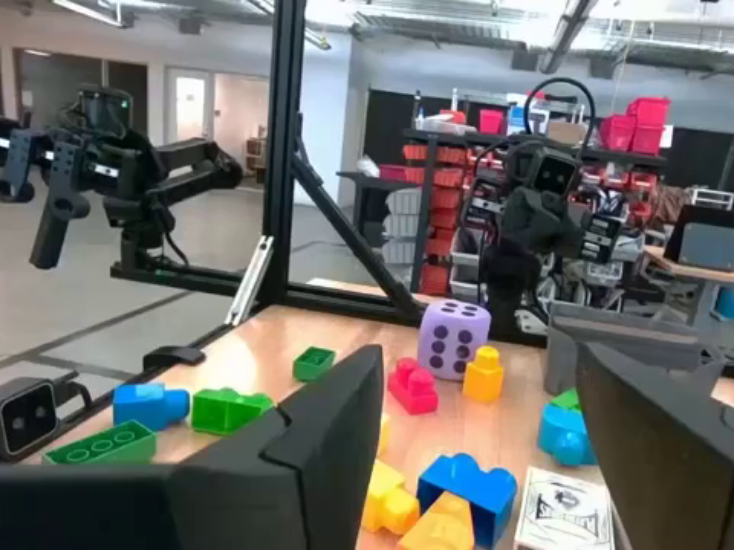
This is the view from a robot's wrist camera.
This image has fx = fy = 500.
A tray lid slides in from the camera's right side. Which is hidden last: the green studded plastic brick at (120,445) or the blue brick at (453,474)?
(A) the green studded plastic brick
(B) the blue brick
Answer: (A)
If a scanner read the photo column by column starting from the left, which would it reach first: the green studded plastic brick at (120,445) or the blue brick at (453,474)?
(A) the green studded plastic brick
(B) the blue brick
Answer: (A)
